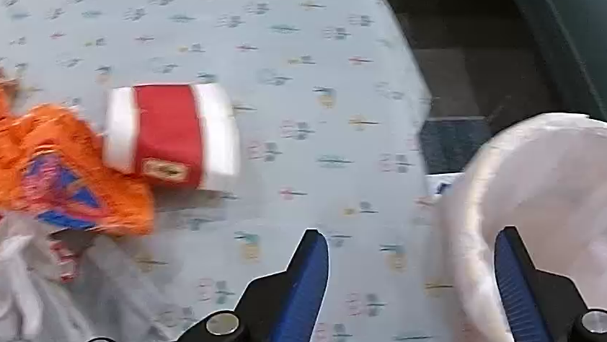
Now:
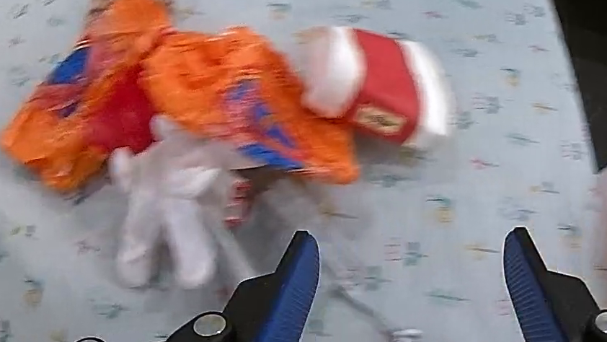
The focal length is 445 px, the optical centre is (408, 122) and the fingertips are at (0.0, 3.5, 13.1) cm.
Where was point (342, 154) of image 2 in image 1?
[140, 207]
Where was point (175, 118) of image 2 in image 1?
out of view
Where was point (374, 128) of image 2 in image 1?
[164, 178]
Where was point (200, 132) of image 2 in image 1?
[10, 207]
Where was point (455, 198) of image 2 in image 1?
[261, 233]
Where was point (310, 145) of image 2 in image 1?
[114, 202]
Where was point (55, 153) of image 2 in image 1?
out of view
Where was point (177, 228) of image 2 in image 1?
[19, 289]
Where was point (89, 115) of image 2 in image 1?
out of view
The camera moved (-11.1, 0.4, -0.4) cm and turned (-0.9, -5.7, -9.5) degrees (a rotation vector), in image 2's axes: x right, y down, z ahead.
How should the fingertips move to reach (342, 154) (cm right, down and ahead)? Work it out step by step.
In image 1: (140, 207)
Lens distortion: too large to triangulate
Depth by eye ≈ 26.1 cm
Right of the camera = (x − centre x) × depth / focal length = (342 − 408) × 26.1 / 445 = -3.9 cm
Down from the camera = (y − centre y) × depth / focal length = (154 − 122) × 26.1 / 445 = 1.9 cm
Offset = (right, down, depth) − fingertips = (-3.9, 1.9, 26.1) − (0.0, 3.5, 13.1) = (-3.9, -1.6, 13.0) cm
Between the fingers? no
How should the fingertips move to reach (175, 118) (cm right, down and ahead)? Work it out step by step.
In image 1: out of view, so can't triangulate
Depth by eye ≈ 18.9 cm
Right of the camera ≈ -11.0 cm
Down from the camera ≈ -0.2 cm
Offset = (right, down, depth) − fingertips = (-11.0, -0.2, 18.9) − (0.0, 3.5, 13.1) = (-11.0, -3.7, 5.8) cm
Between the fingers? no
